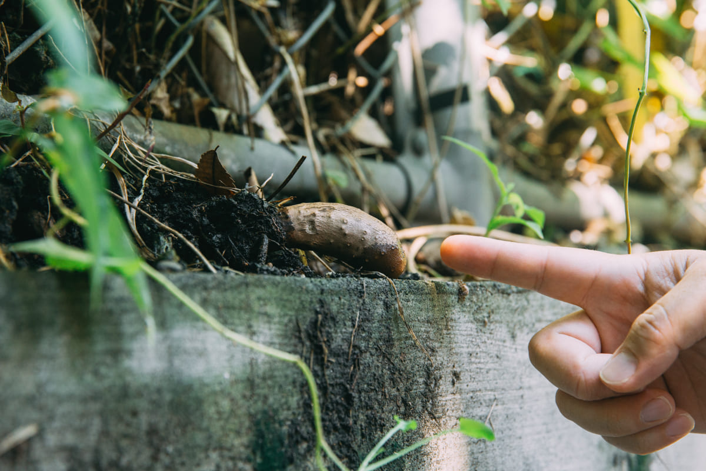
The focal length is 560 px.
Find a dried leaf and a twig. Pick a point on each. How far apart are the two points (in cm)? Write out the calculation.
Dried leaf: at (214, 174), depth ≈ 28.6 cm
Twig: at (306, 123), depth ≈ 39.2 cm
Gap across the image ≈ 6.1 cm
Depth gap = 39.2 - 28.6 = 10.6 cm
Distance = √(gap across the image² + depth gap²) = √(6.1² + 10.6²) = 12.2 cm
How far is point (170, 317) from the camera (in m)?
0.206
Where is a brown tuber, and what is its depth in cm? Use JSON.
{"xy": [345, 236], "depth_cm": 29.1}
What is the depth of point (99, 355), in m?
0.193
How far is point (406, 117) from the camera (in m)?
0.508
